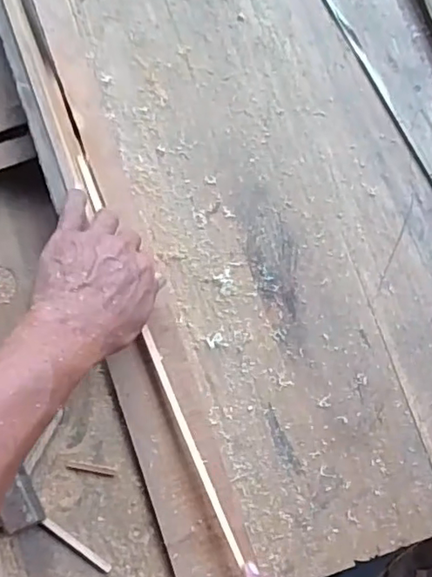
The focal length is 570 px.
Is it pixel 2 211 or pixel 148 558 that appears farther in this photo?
pixel 2 211

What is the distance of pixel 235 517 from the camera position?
478 millimetres

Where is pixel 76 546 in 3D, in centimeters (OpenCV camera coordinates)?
(-12.3, 22.7, 49.2)

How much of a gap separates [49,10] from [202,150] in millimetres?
209

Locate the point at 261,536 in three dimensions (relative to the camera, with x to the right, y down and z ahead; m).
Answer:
(0.040, 0.224, 0.487)

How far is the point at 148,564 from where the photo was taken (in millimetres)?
487

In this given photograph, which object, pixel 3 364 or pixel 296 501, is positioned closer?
pixel 3 364

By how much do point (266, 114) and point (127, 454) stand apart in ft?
1.19

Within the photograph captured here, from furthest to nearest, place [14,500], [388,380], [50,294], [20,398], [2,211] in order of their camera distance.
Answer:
[2,211], [388,380], [14,500], [50,294], [20,398]

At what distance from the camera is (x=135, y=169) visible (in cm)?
58.8

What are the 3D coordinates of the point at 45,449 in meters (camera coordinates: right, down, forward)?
(-0.152, 0.146, 0.518)

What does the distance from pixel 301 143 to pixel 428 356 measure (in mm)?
248

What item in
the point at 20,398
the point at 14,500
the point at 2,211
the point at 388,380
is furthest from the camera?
the point at 2,211

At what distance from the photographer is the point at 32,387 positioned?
0.35 meters

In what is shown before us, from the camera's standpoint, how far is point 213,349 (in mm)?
536

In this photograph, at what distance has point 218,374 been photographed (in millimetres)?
530

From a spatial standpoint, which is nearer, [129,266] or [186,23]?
[129,266]

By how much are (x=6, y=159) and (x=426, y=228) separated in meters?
0.40

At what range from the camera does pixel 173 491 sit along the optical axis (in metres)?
0.49

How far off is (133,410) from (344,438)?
0.639ft

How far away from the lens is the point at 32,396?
0.35 metres

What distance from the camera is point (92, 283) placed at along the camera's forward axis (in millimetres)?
430

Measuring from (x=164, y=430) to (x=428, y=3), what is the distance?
0.53 meters
